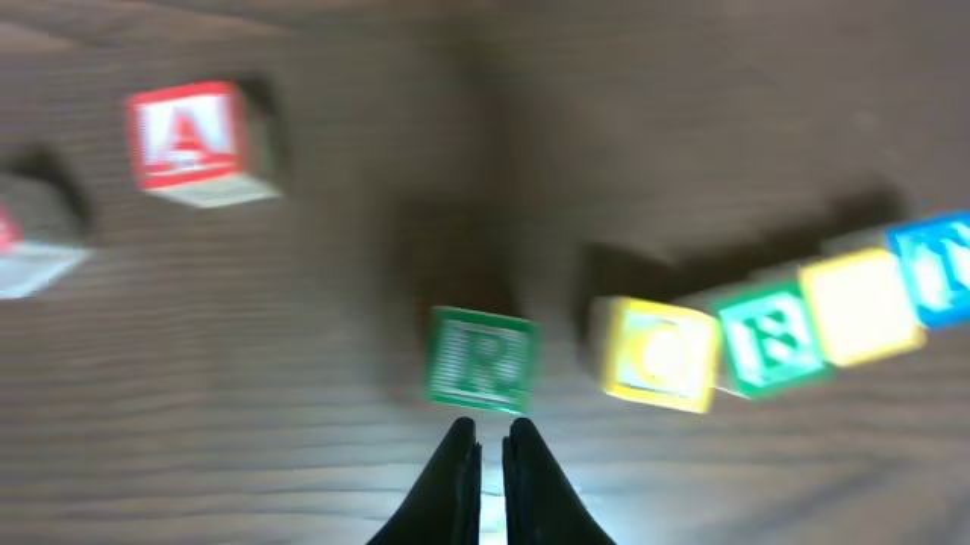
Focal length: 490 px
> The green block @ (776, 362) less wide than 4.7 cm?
yes
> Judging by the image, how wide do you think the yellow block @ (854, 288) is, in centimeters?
3.1 cm
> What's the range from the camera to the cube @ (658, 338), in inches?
5.8 in
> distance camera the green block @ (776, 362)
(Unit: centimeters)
14.7 cm
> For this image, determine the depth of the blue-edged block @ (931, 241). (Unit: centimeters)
15.1 cm
